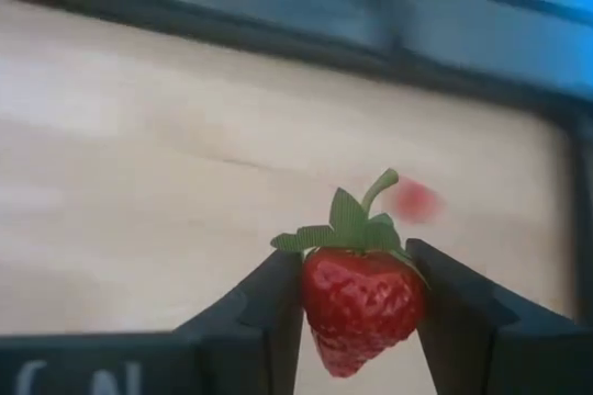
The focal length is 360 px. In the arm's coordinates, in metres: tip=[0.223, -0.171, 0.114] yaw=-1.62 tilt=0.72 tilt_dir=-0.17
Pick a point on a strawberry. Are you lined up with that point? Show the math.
Strawberry: at (360, 307)
Where the gripper would land if lowered straight down: (364, 259)
Error right in the image ~ -0.005 m
Error up in the image ~ -0.015 m
Image right, in the arm's axes = (cos(yaw), sin(yaw)) = (cos(-1.62), sin(-1.62)) = (-0.049, -0.999)
Image up, in the arm's axes = (-sin(yaw), cos(yaw)) = (0.999, -0.049)
Move = error right * image right + error up * image up = -0.005 * (-0.049, -0.999) + (-0.015) * (0.999, -0.049) = (-0.015, 0.006) m
New position = tip + move = (0.223, -0.171) + (-0.015, 0.006) = (0.208, -0.165) m
Distance to move = sqrt((-0.015)**2 + 0.006**2) = 0.016 m
Lined up (within 0.02 m)? 0.016 < 0.02, so yes
